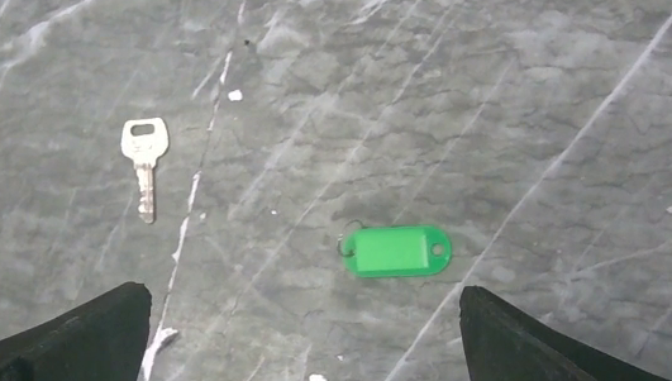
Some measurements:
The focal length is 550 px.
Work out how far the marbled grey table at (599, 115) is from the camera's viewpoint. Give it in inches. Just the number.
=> 9.5
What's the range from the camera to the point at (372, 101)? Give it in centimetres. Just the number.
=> 25.9
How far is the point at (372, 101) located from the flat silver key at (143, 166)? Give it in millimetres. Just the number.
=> 120
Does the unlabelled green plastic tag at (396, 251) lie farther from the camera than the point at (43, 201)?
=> no
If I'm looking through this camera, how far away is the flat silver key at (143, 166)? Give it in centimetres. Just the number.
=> 27.9
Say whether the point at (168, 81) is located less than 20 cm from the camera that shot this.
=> no
